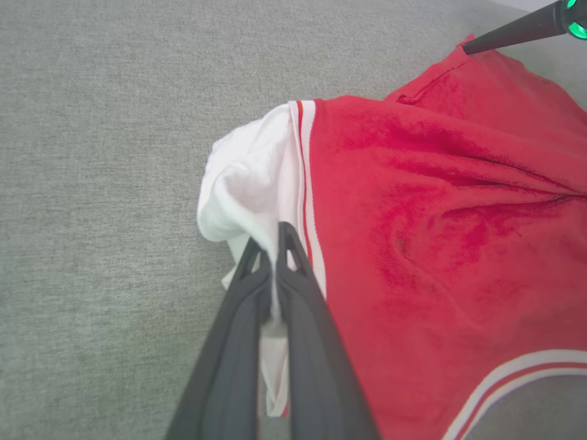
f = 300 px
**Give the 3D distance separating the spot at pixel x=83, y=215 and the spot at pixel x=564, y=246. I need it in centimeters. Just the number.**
30.3

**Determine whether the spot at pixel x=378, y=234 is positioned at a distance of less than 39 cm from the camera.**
Yes

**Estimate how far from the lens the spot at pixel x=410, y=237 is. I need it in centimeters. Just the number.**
17.8

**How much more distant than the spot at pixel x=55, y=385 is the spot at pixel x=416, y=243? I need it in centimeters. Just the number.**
6.2

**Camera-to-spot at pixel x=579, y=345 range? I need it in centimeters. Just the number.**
19.2

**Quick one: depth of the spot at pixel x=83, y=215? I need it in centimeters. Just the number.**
14.1

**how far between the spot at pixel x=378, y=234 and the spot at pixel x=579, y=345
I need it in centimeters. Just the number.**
16.2

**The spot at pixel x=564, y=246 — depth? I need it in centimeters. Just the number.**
20.7

